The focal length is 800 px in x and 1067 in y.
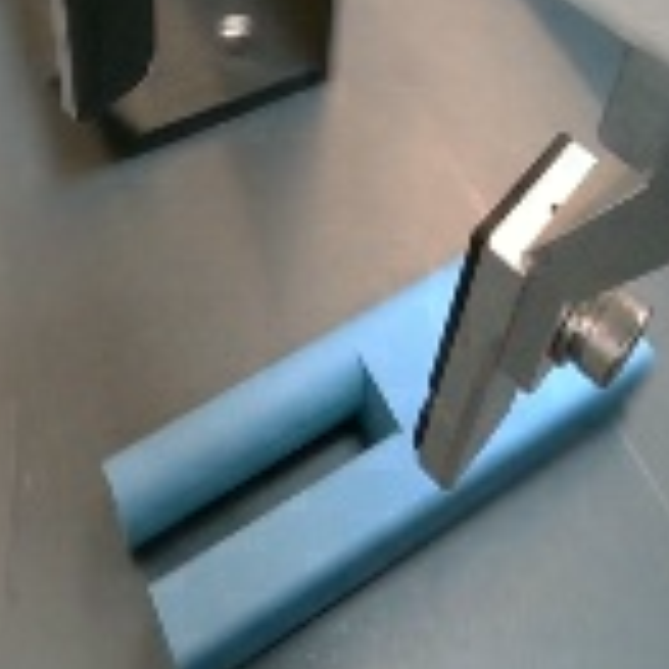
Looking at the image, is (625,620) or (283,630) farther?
(625,620)

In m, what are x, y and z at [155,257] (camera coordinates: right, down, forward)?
(-0.060, -0.019, 0.266)

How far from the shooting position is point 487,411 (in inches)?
5.16

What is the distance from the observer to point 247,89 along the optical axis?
0.298 meters

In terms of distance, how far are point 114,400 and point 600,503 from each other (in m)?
0.143

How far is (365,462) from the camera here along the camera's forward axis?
0.214 meters

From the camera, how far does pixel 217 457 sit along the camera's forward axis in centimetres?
21.3

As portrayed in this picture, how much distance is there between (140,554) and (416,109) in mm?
167

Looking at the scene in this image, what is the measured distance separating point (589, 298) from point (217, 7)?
241 millimetres

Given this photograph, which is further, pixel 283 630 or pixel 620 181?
pixel 283 630

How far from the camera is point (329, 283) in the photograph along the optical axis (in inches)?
10.55

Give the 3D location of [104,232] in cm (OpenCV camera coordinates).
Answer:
(-7.9, -2.7, 26.9)

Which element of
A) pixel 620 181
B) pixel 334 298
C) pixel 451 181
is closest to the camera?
pixel 620 181

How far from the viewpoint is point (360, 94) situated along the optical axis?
0.313 meters

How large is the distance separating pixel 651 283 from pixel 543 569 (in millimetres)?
94

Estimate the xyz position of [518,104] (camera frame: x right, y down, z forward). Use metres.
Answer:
(0.068, -0.064, 0.318)

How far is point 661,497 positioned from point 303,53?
170 millimetres

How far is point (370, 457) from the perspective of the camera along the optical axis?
0.215 meters

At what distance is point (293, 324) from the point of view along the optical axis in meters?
0.258

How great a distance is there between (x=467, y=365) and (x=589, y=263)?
24 millimetres

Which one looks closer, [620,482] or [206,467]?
[206,467]

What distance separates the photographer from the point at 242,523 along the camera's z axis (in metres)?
0.224

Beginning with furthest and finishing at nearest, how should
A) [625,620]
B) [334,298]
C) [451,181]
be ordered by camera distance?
[451,181] → [334,298] → [625,620]
